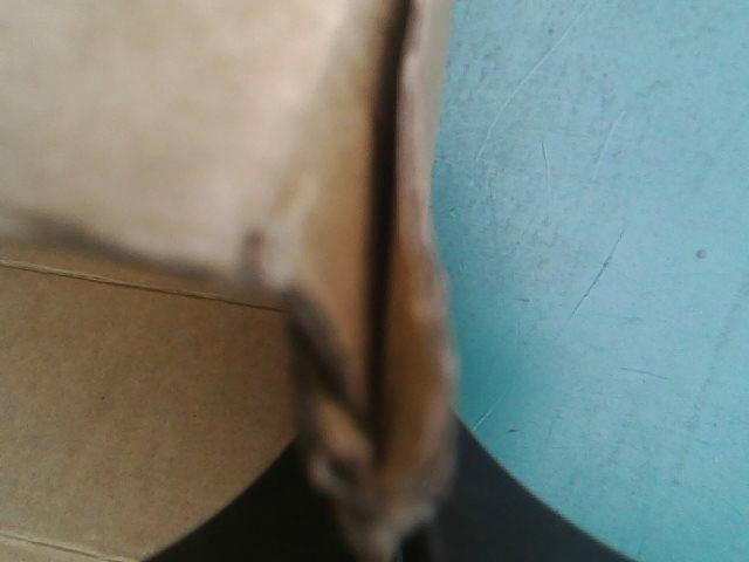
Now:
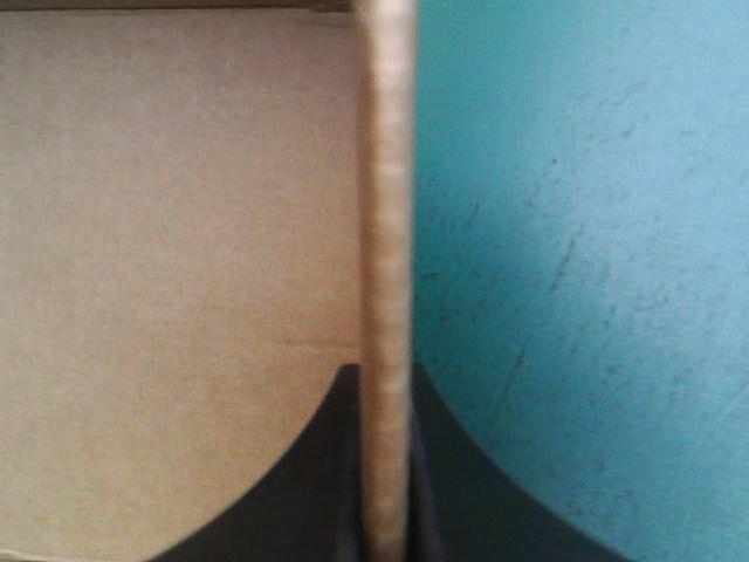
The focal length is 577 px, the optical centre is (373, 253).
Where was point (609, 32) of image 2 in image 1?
out of view
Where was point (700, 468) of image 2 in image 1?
[507, 126]
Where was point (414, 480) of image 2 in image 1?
on the gripper
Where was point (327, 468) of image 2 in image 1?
on the gripper
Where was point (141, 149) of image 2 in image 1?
out of view
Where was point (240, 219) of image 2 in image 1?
out of view
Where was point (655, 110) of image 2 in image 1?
out of view
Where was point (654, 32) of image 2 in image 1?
out of view
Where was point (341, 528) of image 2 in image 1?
on the gripper
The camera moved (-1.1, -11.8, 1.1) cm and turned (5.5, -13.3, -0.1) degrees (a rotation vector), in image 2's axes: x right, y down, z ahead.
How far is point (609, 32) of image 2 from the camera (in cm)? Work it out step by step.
In image 1: out of view, so can't triangulate
Estimated depth ≈ 27.4 cm
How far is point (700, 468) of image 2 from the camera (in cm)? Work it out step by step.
In image 1: (507, 126)
Lens distortion: small
Without the rotation = (507, 126) rotated by (-5.5, 13.3, 0.1) degrees = (656, 175)
Disparity in y = 175 - 468 = -293 px
Pixels from centre = 175 - 253 = -78 px
Depth = (focal length * move down - pixels from centre * move ahead) / disparity = (577 * (-11.8) - (-78) * 1.1) / (-293) = (-6808.6 - (-85.8)) / (-293) = -6722.8 / (-293) = 22.9 cm
